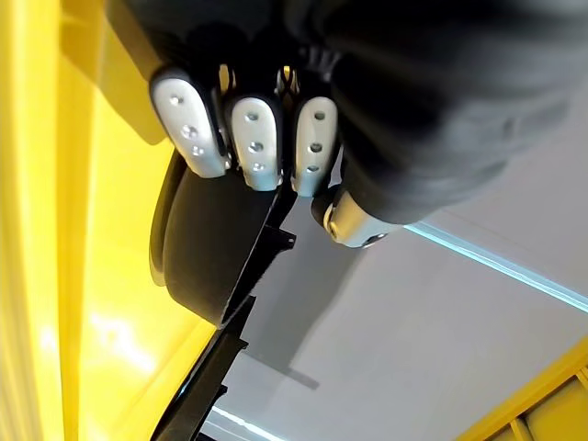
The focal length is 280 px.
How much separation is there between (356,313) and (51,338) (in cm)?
75.7

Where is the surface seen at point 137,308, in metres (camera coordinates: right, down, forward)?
(-0.111, 0.054, 0.191)

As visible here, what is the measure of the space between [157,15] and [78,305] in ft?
0.46

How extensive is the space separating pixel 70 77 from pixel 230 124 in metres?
0.06

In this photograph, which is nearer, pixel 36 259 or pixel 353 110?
pixel 353 110

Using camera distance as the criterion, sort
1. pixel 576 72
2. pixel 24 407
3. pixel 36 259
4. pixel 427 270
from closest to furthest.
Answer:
1. pixel 576 72
2. pixel 36 259
3. pixel 24 407
4. pixel 427 270

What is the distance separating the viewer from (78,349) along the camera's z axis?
16.1 cm

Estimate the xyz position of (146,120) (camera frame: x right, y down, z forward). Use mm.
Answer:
(-69, -48, 126)

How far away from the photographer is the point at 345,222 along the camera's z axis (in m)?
0.10

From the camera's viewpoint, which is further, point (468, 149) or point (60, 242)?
point (60, 242)

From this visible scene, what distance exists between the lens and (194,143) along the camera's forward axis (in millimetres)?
92

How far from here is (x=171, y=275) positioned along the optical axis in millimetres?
145

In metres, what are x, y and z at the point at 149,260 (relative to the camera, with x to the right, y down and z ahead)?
(-0.088, 0.018, 0.162)

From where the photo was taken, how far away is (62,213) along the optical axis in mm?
114

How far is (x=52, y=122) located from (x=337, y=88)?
3.79 inches

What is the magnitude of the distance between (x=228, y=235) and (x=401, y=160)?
0.09 metres

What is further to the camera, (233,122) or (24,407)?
(24,407)

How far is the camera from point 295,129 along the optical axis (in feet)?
0.29

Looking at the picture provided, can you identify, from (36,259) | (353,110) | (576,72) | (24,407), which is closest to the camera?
(576,72)

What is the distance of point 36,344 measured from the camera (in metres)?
0.13

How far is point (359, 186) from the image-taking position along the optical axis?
80 mm

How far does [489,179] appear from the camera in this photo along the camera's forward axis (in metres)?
0.07

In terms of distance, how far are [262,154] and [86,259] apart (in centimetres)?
10.5
